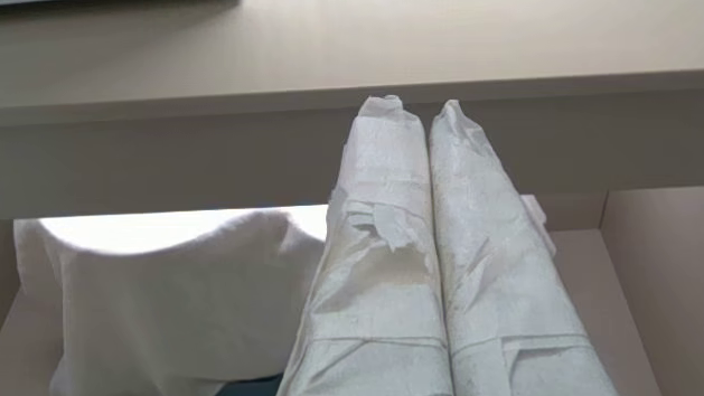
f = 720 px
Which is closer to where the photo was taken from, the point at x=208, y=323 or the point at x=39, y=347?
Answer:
point at x=208, y=323
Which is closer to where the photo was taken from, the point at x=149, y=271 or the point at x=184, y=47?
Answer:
point at x=184, y=47
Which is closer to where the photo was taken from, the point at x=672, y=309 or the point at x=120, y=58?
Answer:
point at x=120, y=58
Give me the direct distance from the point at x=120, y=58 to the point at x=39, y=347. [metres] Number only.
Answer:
0.574
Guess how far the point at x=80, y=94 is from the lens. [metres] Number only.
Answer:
0.450
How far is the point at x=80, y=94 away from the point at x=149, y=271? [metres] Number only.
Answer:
0.298
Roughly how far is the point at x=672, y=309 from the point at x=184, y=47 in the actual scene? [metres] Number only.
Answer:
0.592
